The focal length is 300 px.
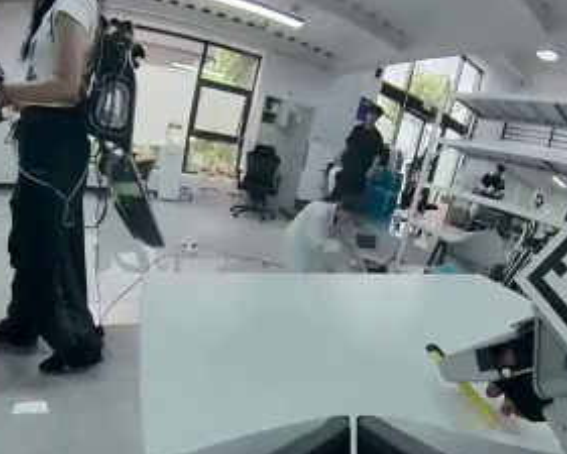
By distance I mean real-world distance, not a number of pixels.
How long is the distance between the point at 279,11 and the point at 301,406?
386.8cm

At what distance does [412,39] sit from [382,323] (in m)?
4.287

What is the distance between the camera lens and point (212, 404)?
22.3 cm

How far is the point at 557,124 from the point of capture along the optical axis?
1855 mm

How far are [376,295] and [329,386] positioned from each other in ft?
0.837

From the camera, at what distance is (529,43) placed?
6.902 ft

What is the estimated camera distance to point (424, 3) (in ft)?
8.642

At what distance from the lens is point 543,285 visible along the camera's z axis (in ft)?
0.526

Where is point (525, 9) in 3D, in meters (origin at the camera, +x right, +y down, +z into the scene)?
(1.827, -1.898, 1.764)

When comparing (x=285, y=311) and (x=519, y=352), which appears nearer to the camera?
(x=519, y=352)

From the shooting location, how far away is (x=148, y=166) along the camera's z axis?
3522 millimetres

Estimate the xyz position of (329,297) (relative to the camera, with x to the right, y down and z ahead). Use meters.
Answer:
(0.069, 0.109, 0.455)

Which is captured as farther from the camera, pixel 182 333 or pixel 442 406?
pixel 182 333

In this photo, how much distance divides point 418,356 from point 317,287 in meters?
0.201

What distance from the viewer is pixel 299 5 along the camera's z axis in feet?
11.544

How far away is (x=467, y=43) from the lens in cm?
274.2

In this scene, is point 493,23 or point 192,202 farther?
point 192,202
